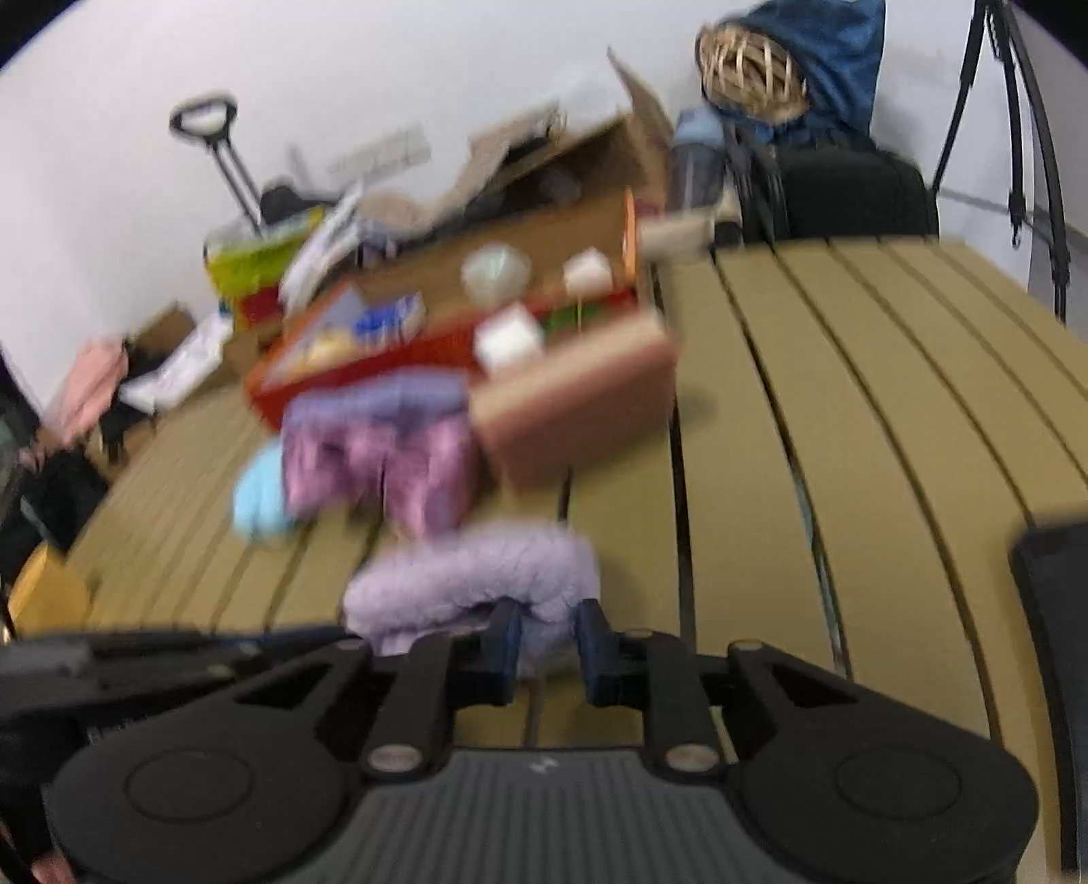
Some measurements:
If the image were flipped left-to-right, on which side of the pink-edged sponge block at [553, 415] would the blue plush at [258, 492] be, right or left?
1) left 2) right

2

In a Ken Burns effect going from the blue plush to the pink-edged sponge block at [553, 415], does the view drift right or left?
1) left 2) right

2

